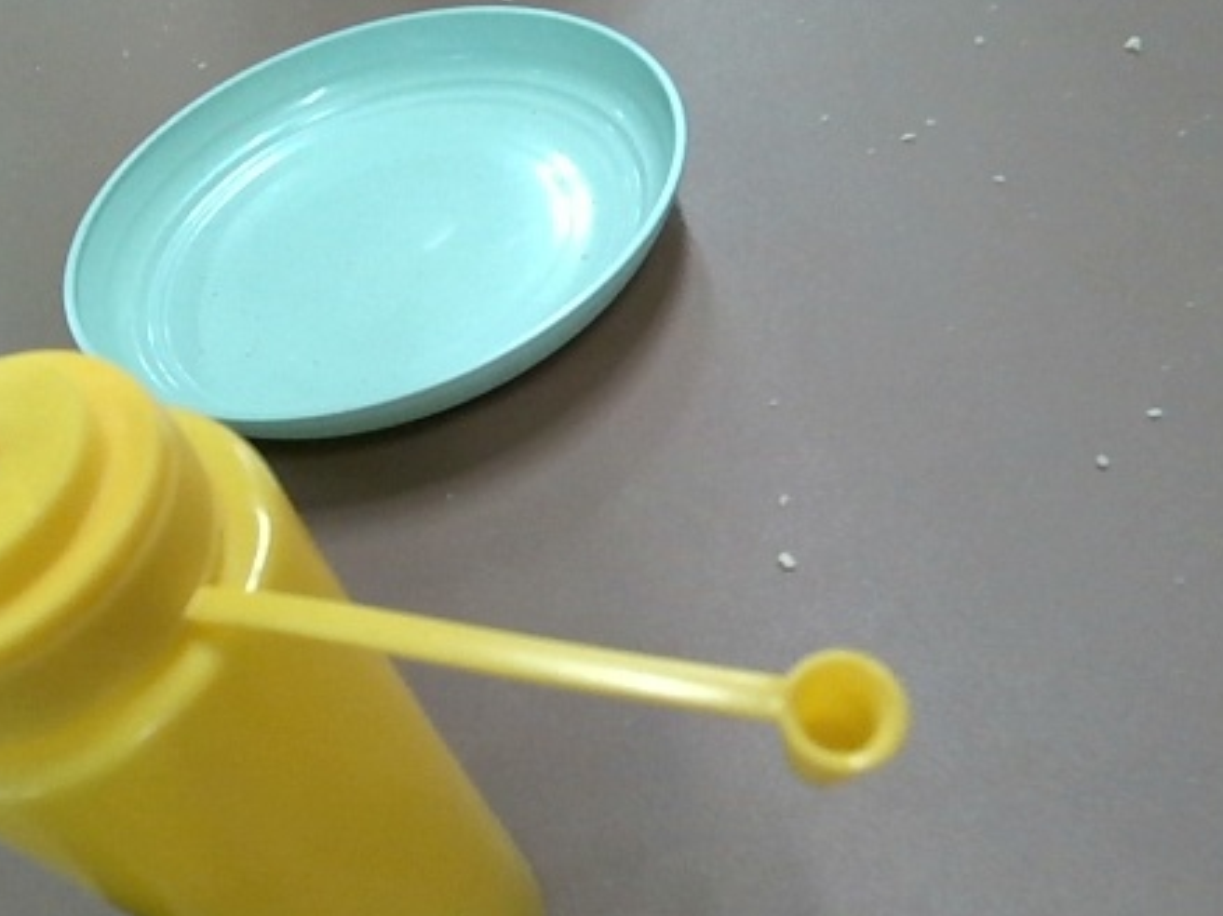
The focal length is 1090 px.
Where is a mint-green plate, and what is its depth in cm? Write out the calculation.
Position in the image: (389, 213)
Opposite edges: (78, 340), (681, 109)
Apparent size = sqrt((681 - 78)^2 + (340 - 109)^2) = 646 px
Real size: about 19.3 cm
Distance = focal length * real size / apparent size = 1090 * 19.3 / 646 = 32.6 cm
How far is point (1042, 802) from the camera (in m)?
0.208
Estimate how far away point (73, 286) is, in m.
0.332
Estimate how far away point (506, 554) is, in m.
0.270
